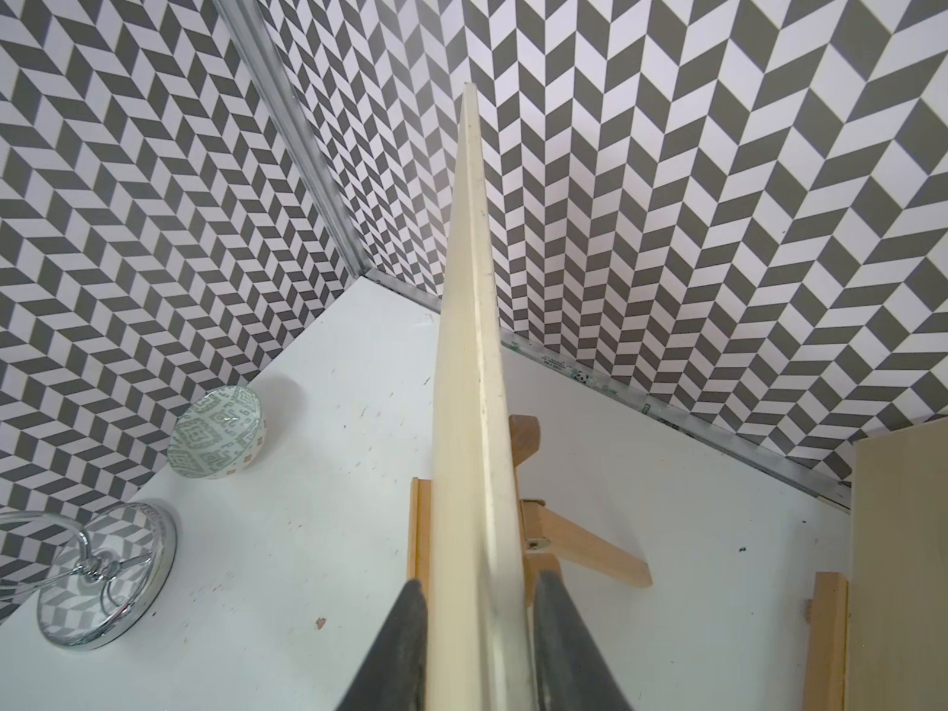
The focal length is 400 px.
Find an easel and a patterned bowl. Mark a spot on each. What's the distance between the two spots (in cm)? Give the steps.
Easel: pixel (554, 539), depth ≈ 23.8 cm
Patterned bowl: pixel (219, 431), depth ≈ 51.8 cm
Gap in the image plane ≈ 36.1 cm
Depth gap = 51.8 - 23.8 = 28.0 cm
Distance = √(gap in the image plane² + depth gap²) = √(36.1² + 28.0²) = 45.7 cm
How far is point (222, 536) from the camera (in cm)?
47.0
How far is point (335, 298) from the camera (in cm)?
69.5
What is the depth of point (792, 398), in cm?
35.0
